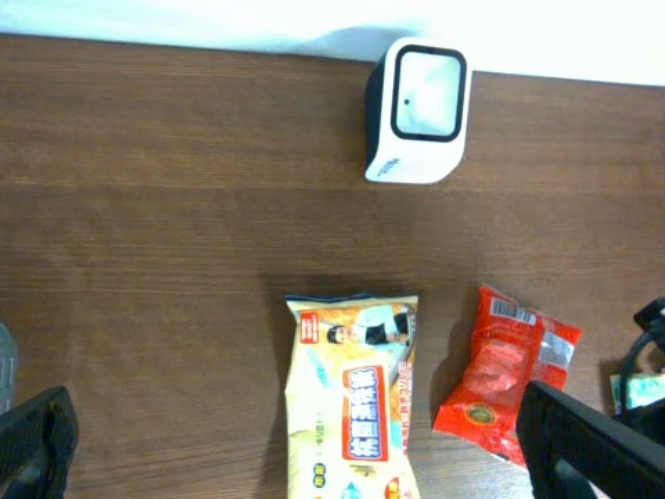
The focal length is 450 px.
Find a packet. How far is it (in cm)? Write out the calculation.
Pixel: (349, 380)
Edge pixels: (286, 398), (410, 396)
Size in pixels = sqrt((410 - 286)**2 + (398 - 396)**2) = 124 px
Physical size ~ 11.9 cm
Distance from the camera = focal length * physical size / size in pixels = 450 * 11.9 / 124 = 43.2 cm
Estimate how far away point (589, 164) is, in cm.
55.2
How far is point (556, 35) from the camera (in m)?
0.48
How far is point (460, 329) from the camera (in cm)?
48.0
